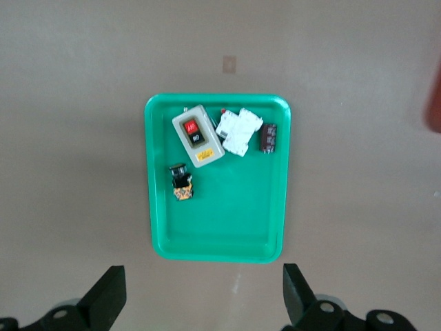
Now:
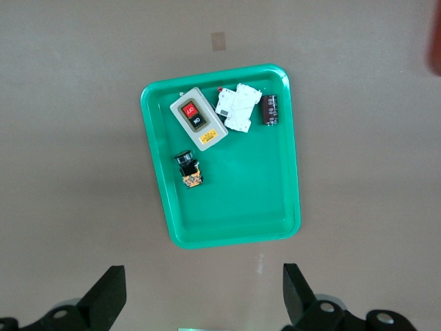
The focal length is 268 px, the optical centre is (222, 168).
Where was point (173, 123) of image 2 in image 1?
[173, 135]
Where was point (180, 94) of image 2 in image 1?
[184, 109]
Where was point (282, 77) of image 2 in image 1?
[284, 109]
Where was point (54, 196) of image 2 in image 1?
[45, 186]
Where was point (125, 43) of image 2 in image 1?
[139, 51]
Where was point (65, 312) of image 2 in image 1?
on the gripper
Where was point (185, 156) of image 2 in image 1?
[179, 169]
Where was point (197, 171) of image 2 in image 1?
[189, 185]
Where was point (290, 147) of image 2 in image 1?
[282, 176]
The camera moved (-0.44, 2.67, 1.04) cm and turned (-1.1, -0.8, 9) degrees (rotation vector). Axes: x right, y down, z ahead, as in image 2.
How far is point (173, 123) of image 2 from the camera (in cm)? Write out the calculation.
Match in image 1: (173, 135)
Lens distortion: small
Corrected for the turn = (173, 135) rotated by (1.1, 0.8, -9) degrees = (172, 138)
Disparity in y = 138 - 123 = 15 px
Pixels from centre = 138 - 168 = -30 px
Depth = (focal length × move down - pixels from centre × move ahead) / disparity = (268 × 2.67 - (-30) × 1.04) / 15 = (715.56 - (-31.2)) / 15 = 746.76 / 15 = 49.8 cm
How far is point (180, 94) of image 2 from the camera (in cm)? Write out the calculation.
Match in image 1: (184, 109)
Lens distortion: small
Corrected for the turn = (184, 109) rotated by (1.1, 0.8, -9) degrees = (178, 110)
Disparity in y = 110 - 94 = 16 px
Pixels from centre = 110 - 168 = -58 px
Depth = (focal length × move down - pixels from centre × move ahead) / disparity = (268 × 2.67 - (-58) × 1.04) / 16 = (715.56 - (-60.32)) / 16 = 775.88 / 16 = 48.5 cm
